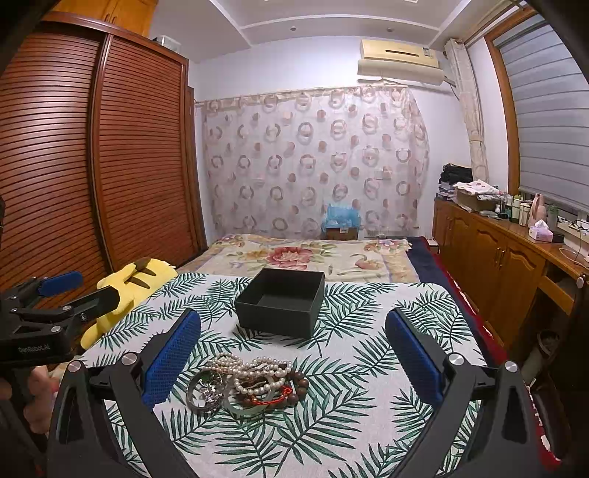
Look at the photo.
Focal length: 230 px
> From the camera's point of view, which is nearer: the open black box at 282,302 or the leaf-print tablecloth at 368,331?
The leaf-print tablecloth
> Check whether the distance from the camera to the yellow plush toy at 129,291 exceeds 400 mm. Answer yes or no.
Yes
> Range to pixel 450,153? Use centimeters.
175.5 cm
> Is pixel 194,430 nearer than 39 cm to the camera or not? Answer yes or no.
Yes
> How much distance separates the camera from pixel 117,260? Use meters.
0.812 m
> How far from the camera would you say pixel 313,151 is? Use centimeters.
205.6 cm
